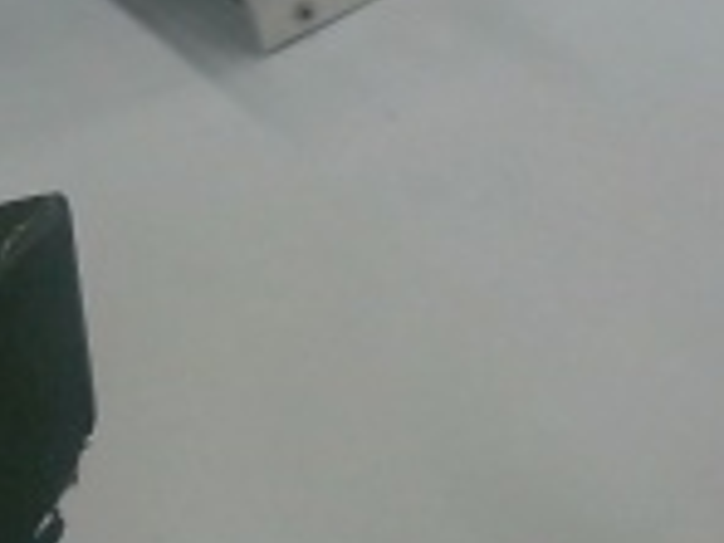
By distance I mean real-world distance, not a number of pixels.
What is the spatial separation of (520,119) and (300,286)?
0.262 feet

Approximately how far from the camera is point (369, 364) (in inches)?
9.36

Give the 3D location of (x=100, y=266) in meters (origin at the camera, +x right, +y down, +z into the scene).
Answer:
(-0.065, -0.001, 0.273)

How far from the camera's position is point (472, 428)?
0.727 ft

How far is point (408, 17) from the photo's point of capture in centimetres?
33.1

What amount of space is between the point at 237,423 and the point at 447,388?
1.80 inches

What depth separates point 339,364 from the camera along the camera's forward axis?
0.784 feet

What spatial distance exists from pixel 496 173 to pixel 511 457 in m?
0.09

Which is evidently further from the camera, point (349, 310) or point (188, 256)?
point (188, 256)

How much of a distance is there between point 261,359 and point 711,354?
0.10 meters

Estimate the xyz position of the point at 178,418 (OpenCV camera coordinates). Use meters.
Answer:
(-0.039, 0.032, 0.236)

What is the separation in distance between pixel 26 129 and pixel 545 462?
18.9 centimetres

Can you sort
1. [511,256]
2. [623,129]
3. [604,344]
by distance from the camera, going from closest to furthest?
[604,344]
[511,256]
[623,129]

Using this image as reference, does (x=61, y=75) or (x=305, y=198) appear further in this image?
(x=61, y=75)

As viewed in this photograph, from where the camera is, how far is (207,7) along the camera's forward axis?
352 millimetres

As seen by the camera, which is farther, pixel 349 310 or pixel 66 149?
pixel 66 149

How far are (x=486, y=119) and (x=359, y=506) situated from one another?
12.3 centimetres

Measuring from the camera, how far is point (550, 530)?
0.20 metres

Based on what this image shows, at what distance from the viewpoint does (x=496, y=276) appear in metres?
0.25

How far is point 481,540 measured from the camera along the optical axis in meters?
0.20

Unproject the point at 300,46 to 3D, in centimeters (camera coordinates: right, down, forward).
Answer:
(-1.8, -6.9, 32.8)

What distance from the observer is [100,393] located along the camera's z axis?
0.24m

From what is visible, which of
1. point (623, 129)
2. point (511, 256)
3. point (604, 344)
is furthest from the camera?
point (623, 129)
